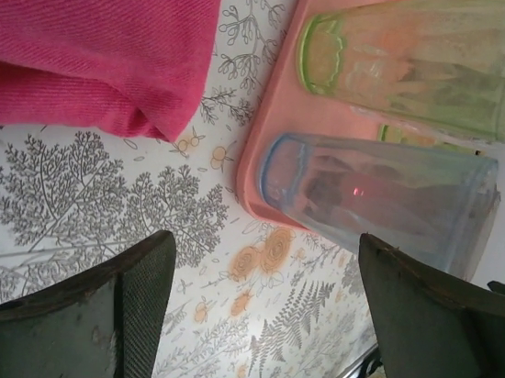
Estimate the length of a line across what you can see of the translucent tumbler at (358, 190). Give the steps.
Real size ≈ 14.2 cm
Edge pixels: (261, 168), (488, 220)
Size in the image = sqrt((488 - 261)^2 + (220 - 168)^2) = 233 px
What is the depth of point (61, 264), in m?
0.173
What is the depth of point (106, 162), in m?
0.176
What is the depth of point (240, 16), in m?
0.213
